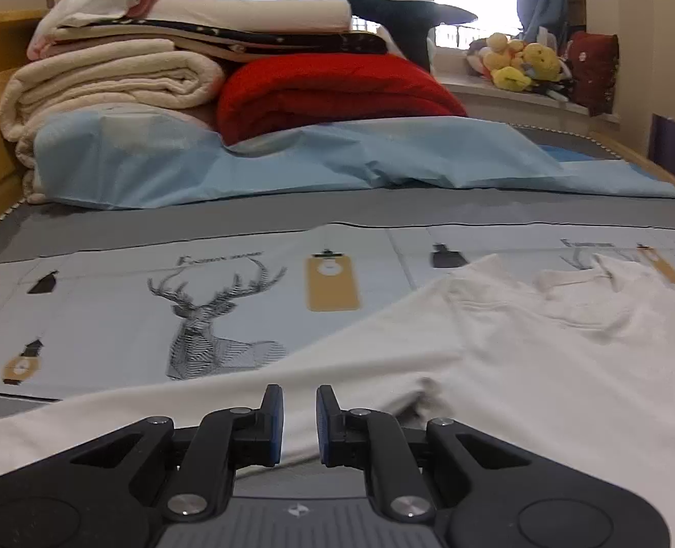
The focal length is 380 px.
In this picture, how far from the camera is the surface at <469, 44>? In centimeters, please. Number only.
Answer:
167.4
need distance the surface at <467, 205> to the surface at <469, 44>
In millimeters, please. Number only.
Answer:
1563
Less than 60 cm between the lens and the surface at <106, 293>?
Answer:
yes
